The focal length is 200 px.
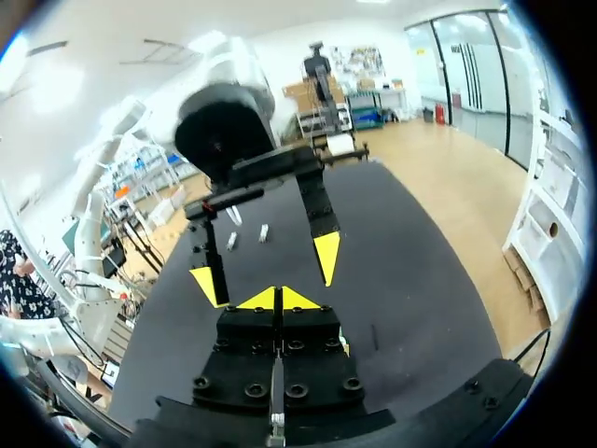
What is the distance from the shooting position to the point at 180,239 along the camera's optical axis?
22.14 inches

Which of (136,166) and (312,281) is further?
(136,166)

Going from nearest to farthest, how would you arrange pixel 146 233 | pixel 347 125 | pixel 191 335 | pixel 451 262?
pixel 451 262 → pixel 191 335 → pixel 146 233 → pixel 347 125

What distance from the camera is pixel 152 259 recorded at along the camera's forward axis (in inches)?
70.16

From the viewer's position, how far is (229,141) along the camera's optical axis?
13.5 cm

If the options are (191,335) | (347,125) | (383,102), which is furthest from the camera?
(383,102)

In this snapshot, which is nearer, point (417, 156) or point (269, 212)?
point (269, 212)

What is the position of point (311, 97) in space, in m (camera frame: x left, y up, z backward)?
(-0.441, 2.048, -2.907)

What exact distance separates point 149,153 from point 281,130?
356.9 centimetres

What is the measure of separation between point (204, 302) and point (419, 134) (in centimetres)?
362.5

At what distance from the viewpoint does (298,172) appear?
154 millimetres

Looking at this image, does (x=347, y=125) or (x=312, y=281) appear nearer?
(x=312, y=281)

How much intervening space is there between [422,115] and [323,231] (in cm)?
512.7

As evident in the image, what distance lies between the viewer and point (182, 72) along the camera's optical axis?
9.664ft

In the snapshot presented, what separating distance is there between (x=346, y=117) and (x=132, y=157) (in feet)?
14.99

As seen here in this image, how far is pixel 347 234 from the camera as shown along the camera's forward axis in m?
0.38

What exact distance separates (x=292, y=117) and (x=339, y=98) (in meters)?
0.99

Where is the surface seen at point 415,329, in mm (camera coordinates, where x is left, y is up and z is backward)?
(-177, -152, -192)

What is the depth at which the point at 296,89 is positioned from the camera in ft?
9.39

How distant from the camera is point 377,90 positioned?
302.1 cm

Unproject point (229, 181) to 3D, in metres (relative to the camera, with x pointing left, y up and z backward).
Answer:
(0.049, 0.032, -0.169)

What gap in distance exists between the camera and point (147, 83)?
2.75 meters

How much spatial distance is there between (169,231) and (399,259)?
2784 mm
